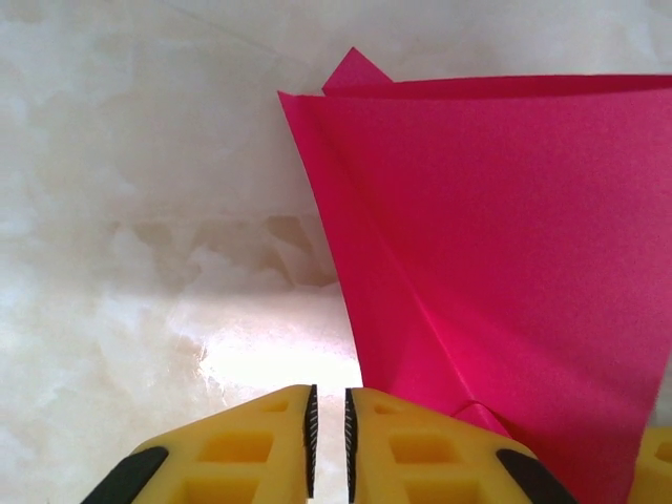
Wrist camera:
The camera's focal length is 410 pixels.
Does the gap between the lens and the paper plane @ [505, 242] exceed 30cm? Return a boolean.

False

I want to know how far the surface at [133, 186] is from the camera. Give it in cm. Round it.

11cm.

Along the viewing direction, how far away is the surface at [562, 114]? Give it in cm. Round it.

11cm.

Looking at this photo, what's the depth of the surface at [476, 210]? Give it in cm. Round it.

12cm.

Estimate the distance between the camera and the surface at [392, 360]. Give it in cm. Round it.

13cm.

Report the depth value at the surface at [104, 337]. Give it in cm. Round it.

12cm.

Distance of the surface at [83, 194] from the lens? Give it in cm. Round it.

11cm.

